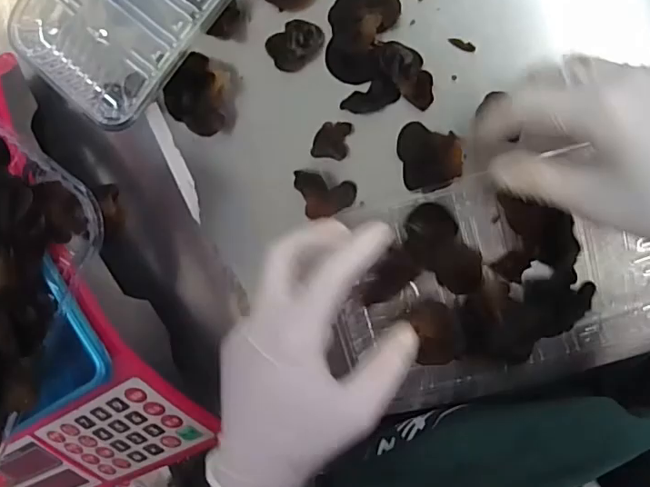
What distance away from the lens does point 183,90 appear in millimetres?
358

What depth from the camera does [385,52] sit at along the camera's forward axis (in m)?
0.33

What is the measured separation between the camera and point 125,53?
13.47 inches

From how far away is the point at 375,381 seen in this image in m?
0.28

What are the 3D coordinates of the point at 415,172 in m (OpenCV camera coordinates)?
(0.056, -0.043, 0.342)

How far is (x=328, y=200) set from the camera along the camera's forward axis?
35.5 cm

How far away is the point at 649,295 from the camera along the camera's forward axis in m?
0.33

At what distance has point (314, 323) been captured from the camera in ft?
0.89

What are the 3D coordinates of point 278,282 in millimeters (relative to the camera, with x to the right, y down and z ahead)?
(-24, 20, 286)

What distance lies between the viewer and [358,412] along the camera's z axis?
275mm

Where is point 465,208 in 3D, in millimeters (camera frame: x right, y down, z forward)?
(88, -22, 344)

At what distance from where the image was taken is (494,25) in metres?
0.33
